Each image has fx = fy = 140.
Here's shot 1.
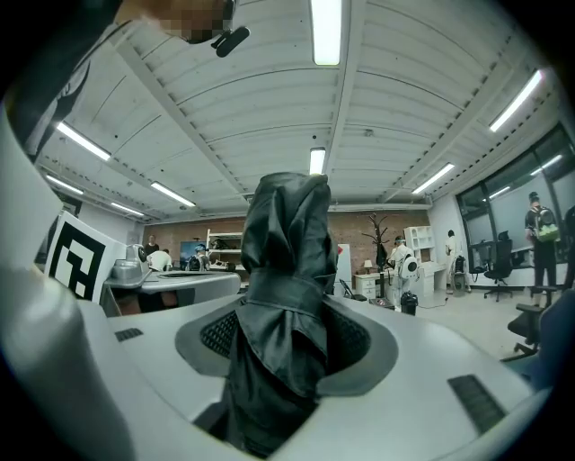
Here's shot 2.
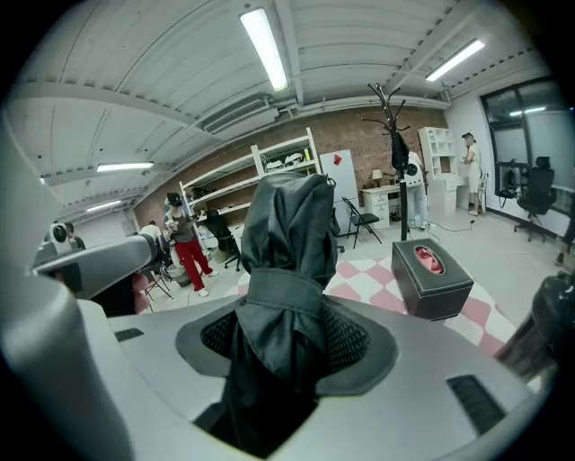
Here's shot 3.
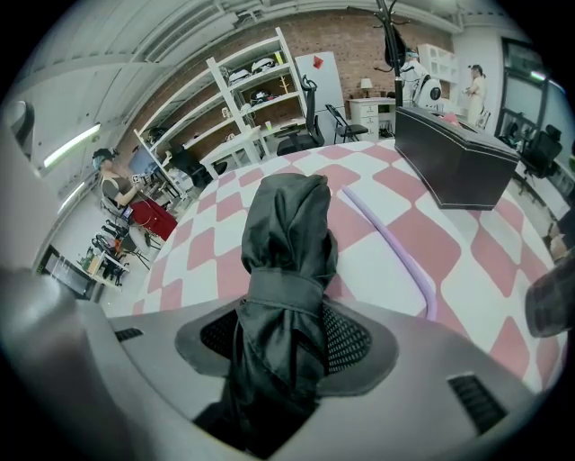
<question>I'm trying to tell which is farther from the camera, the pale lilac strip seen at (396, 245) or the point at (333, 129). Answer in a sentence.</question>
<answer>That would be the point at (333, 129).</answer>
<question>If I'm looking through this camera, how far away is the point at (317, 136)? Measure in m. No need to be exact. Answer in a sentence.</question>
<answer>That's 1.4 meters.</answer>
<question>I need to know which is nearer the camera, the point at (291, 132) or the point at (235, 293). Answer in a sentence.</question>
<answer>The point at (235, 293) is closer to the camera.</answer>
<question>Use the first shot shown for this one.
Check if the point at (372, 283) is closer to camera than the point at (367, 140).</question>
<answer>no</answer>
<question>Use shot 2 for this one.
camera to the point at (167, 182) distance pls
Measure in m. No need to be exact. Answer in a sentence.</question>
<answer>It's about 3.4 meters away.</answer>
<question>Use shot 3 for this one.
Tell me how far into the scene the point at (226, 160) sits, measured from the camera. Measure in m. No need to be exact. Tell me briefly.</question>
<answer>2.4 meters or so.</answer>
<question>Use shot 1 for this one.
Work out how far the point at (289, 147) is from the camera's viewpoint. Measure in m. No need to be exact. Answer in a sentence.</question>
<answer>It's roughly 2.0 meters from the lens.</answer>
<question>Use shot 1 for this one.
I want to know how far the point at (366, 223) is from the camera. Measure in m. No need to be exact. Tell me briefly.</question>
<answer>Around 3.6 meters.</answer>
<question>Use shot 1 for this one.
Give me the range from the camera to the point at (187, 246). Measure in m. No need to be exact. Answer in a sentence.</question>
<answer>It's 3.7 meters away.</answer>
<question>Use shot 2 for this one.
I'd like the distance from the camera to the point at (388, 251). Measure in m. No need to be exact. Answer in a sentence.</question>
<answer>The point at (388, 251) sits about 1.7 meters away.</answer>
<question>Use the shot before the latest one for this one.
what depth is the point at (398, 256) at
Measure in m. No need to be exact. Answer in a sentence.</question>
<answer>The depth is 0.3 meters.</answer>
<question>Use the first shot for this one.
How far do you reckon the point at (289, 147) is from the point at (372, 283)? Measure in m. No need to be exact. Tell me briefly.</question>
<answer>Straight line: 3.3 meters.</answer>
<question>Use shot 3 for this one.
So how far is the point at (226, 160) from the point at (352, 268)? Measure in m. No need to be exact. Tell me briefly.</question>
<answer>Just about 3.0 meters.</answer>
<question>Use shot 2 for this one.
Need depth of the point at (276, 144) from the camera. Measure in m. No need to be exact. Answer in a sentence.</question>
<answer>The camera is 2.1 meters from the point at (276, 144).</answer>
